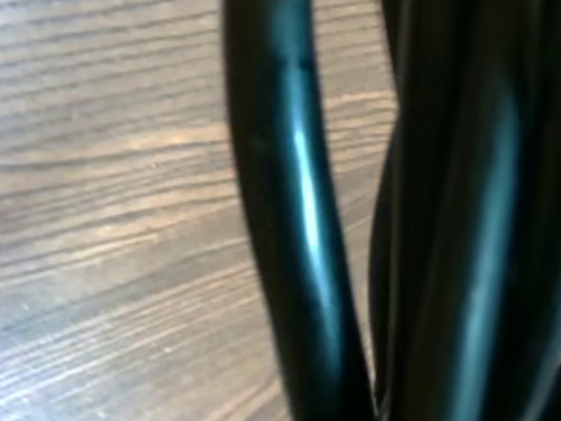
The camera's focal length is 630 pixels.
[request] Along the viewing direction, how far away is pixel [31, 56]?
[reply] 11.7 inches.
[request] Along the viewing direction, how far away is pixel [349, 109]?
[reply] 16.8 inches.
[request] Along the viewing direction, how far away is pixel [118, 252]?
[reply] 13.1 inches.
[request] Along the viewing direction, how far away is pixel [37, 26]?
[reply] 11.7 inches.
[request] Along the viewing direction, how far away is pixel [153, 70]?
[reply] 13.1 inches.
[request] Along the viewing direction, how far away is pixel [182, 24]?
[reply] 13.4 inches.
